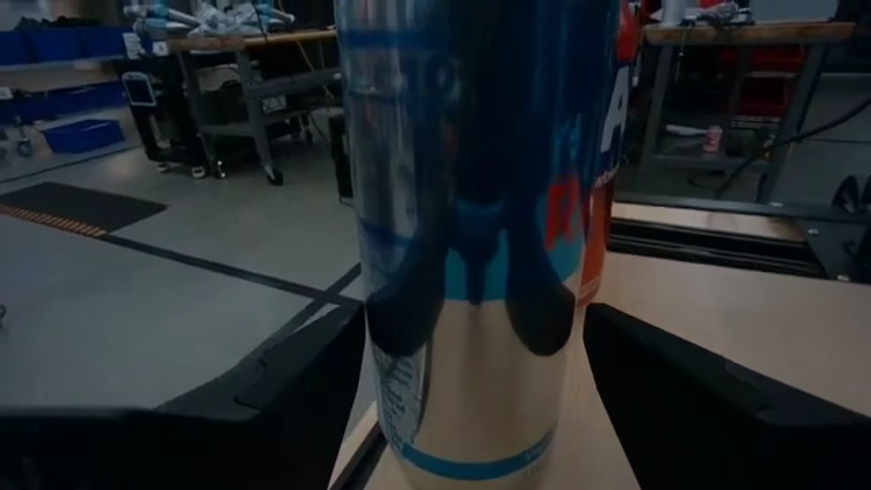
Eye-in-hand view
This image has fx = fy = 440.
> How much do I need to move up or down, in my own frame, to center the gripper on the silver-and-blue beverage can?
up by 5.3 cm
